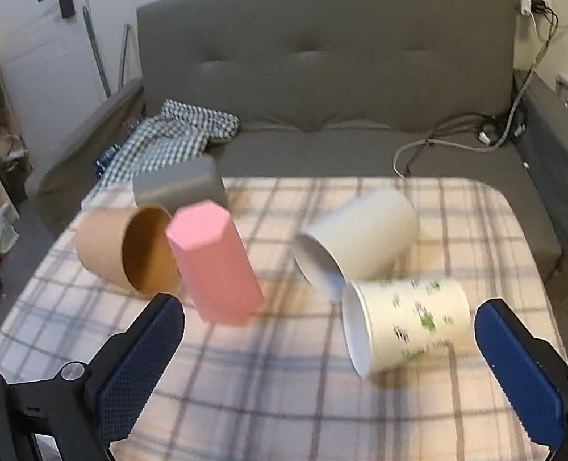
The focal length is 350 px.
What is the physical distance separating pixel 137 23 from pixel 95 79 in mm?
418

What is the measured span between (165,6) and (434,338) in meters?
1.102

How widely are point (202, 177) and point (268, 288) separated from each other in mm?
145

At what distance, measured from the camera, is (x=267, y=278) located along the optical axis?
0.335 m

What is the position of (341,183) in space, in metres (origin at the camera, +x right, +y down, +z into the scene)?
(0.071, -0.058, 0.428)

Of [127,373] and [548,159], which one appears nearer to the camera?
[127,373]

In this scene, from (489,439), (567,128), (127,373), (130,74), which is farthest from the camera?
(130,74)

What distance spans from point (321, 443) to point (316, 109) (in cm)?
87.8

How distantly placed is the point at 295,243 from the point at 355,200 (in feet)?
0.214

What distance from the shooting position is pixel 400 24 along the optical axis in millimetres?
745

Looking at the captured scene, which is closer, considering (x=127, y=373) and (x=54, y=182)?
(x=127, y=373)

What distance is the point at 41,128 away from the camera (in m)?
1.464

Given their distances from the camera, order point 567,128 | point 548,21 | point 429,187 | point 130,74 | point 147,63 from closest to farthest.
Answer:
point 429,187 → point 567,128 → point 548,21 → point 147,63 → point 130,74

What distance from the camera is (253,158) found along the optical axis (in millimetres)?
895

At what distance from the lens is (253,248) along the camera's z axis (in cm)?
36.8

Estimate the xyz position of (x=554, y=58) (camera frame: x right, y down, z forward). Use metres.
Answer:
(0.840, -0.532, 0.759)

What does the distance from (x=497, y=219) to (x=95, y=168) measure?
999 mm

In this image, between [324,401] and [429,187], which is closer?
[324,401]

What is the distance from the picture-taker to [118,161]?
0.860m

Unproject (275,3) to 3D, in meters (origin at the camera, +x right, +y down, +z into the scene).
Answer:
(-0.040, -0.602, 0.796)

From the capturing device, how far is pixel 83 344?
0.971 ft

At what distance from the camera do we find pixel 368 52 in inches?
31.94

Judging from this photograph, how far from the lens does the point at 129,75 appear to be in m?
1.131
